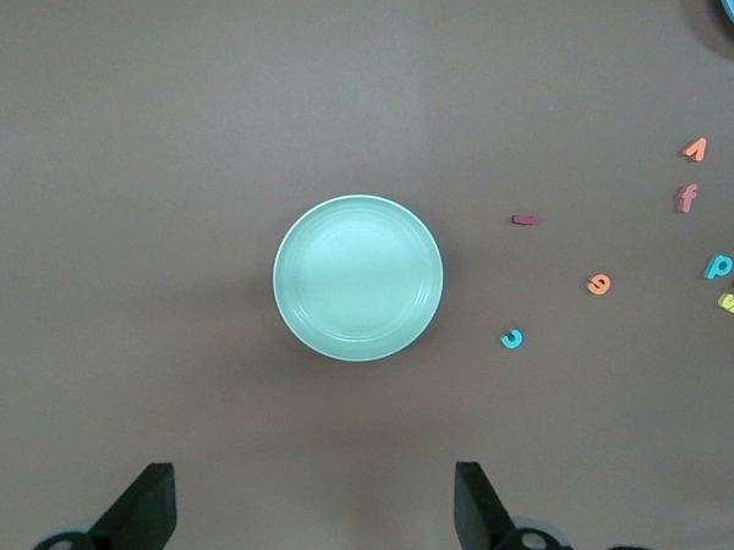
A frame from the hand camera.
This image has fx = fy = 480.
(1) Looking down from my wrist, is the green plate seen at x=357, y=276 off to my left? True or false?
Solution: False
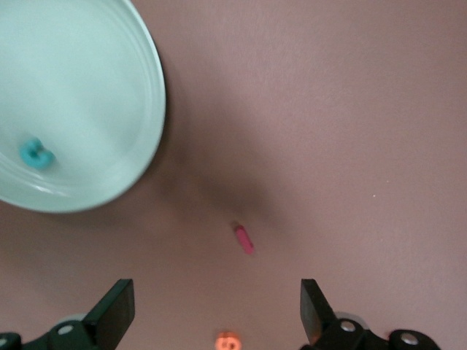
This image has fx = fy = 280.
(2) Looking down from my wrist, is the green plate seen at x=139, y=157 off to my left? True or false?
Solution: True
